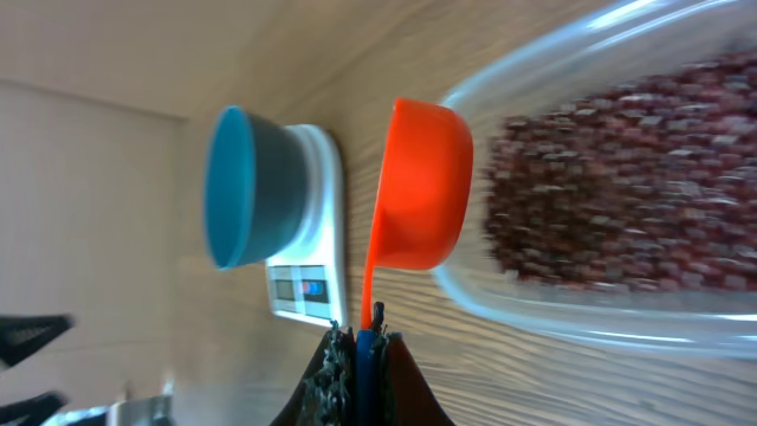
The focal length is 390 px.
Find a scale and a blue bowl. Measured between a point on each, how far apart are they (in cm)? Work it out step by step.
Scale: pixel (305, 266), depth ≈ 41.5 cm
Blue bowl: pixel (256, 189), depth ≈ 32.7 cm
Offset in the image plane ≈ 8.3 cm
Depth offset = 41.5 - 32.7 = 8.8 cm
Straight-line distance = sqrt(offset in the image plane^2 + depth offset^2) = sqrt(8.3^2 + 8.8^2) = 12.1 cm
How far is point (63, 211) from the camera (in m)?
0.911
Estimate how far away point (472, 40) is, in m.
0.280
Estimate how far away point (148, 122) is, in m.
1.031
